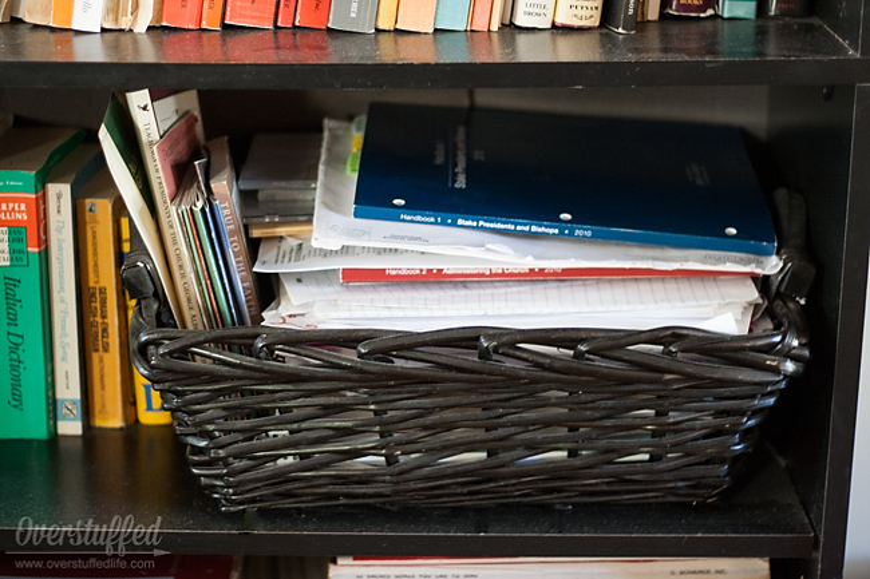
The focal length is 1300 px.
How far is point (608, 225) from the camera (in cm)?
84.6
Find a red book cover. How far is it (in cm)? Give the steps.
Position in the image: (511, 274)
Edges: (339, 274), (748, 274)
Span in pixels = 748 - 339 = 409 px
Actual span ≈ 26.9 cm
Distance = focal length × actual span / span in pixels = 1300 × 26.9 / 409 = 85.5 cm
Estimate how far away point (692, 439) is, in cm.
83.4
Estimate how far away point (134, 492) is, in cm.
89.5
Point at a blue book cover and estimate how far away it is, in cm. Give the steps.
Position in the image: (562, 175)
Edges: (362, 155), (763, 195)
Span in pixels = √((763 - 362)² + (195 - 155)²) = 403 px
Actual span ≈ 28.1 cm
Distance = focal length × actual span / span in pixels = 1300 × 28.1 / 403 = 90.6 cm
